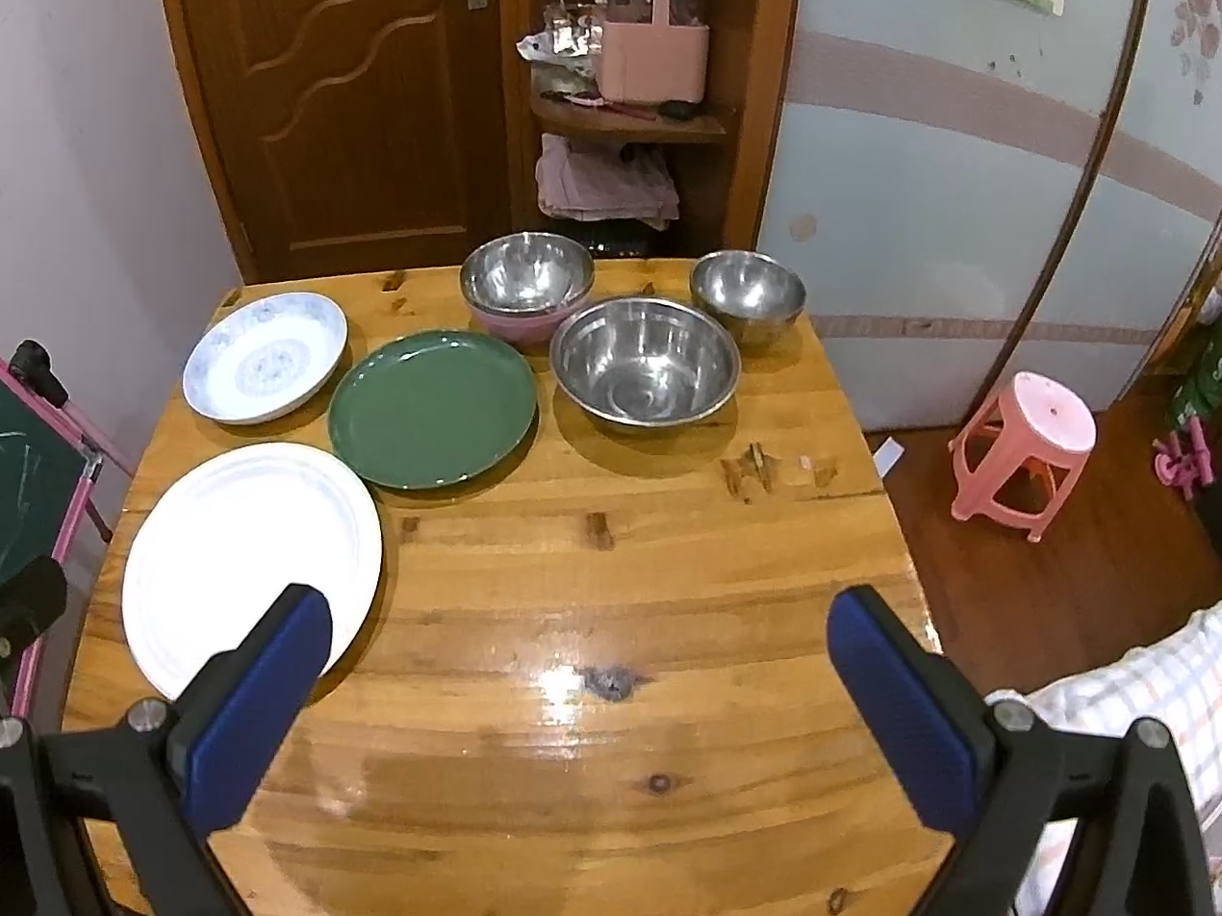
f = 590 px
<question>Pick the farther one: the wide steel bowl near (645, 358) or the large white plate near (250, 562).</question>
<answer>the wide steel bowl</answer>
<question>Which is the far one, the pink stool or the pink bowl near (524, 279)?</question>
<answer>the pink stool</answer>
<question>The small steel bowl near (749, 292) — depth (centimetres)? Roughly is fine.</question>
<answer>54 centimeters</answer>
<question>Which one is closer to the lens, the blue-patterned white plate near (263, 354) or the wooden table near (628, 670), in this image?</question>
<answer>the wooden table</answer>
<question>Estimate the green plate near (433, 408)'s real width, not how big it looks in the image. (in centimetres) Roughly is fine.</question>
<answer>18 centimeters</answer>
